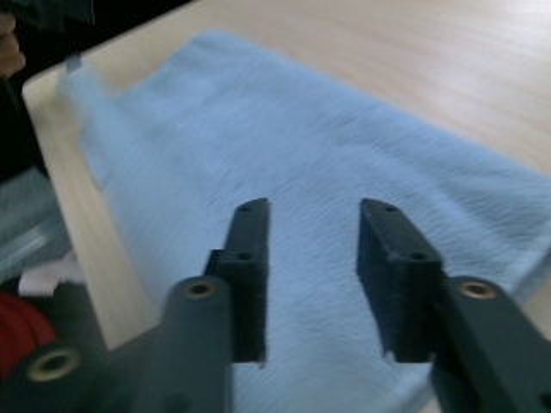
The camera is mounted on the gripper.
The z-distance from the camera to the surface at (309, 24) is 0.415m.
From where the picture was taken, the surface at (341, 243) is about 0.211m away.
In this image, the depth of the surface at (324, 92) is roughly 0.299m.
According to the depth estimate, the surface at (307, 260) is 0.212m from the camera.
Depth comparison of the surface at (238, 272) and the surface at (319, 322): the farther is the surface at (319, 322).
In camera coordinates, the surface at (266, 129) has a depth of 0.291m.
